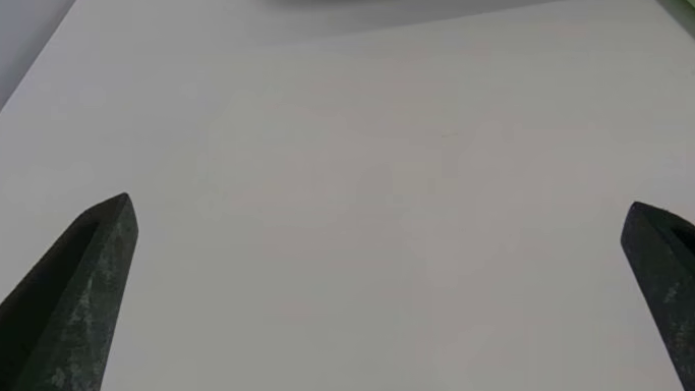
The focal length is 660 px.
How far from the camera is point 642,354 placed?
21.0cm

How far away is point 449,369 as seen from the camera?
21.7 centimetres

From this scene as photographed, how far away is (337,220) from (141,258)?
88 mm

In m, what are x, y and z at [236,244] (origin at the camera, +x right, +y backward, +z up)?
(-0.048, -0.283, -0.022)

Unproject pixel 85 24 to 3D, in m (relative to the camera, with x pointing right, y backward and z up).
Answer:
(-0.206, -0.518, 0.134)

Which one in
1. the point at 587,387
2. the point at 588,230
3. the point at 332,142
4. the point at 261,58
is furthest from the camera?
the point at 261,58

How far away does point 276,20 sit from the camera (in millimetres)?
465

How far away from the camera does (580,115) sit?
319mm

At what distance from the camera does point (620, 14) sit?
393 mm

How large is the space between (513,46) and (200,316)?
23.9cm

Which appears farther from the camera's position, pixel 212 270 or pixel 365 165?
pixel 365 165

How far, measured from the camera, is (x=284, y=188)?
1.015ft

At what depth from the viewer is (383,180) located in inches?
11.90

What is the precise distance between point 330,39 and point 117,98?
0.140 meters

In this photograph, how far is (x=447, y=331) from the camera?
0.230 metres

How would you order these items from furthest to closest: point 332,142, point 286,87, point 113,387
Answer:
point 286,87
point 332,142
point 113,387

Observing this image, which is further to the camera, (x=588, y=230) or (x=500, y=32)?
(x=500, y=32)

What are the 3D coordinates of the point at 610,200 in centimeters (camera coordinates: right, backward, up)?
(10.6, -27.0, -0.2)

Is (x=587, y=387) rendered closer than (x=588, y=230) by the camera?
Yes

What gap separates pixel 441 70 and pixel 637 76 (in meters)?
0.101

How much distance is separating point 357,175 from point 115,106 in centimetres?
18.0

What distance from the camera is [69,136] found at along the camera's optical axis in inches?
14.99

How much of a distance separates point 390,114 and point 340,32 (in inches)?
4.38
